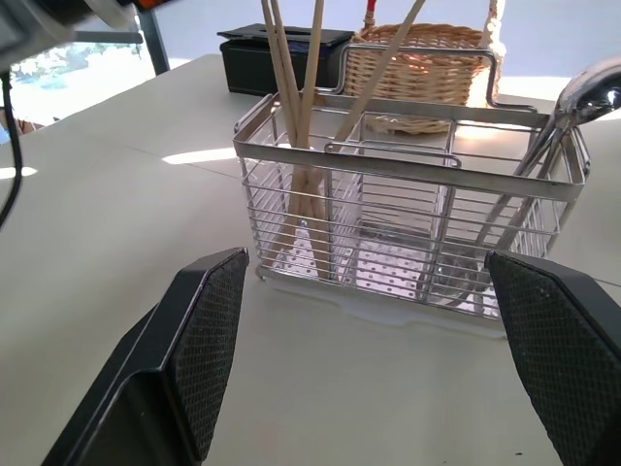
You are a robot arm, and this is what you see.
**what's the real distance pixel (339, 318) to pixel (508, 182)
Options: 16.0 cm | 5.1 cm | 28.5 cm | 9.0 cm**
16.0 cm

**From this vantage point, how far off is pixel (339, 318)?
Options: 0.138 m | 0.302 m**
0.302 m

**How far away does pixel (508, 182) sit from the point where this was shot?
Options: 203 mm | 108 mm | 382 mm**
203 mm

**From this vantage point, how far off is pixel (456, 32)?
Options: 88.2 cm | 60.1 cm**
60.1 cm

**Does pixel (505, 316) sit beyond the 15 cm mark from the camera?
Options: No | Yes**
No

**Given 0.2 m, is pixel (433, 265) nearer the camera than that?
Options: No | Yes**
No

